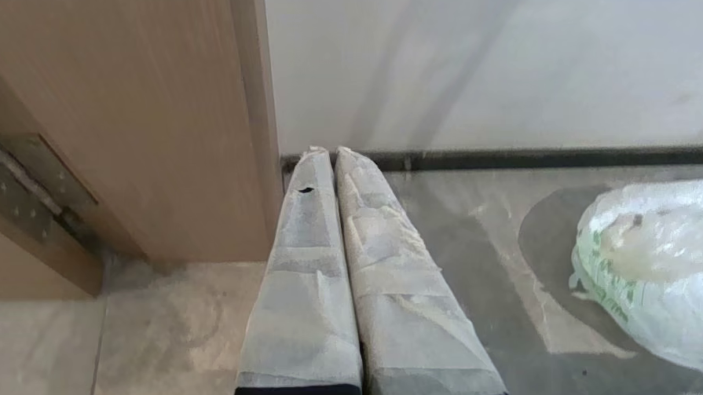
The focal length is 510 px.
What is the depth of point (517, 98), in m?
0.670
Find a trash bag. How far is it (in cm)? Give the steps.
Location: (682, 247)
Endpoints: (679, 181), (679, 364)
Span in pixels = 364 - 181 = 183 px
Physical span ~ 22.0 cm
Distance = focal length * physical span / span in pixels = 510 * 22.0 / 183 = 61.3 cm
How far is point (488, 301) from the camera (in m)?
0.730
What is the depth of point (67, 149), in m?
0.470
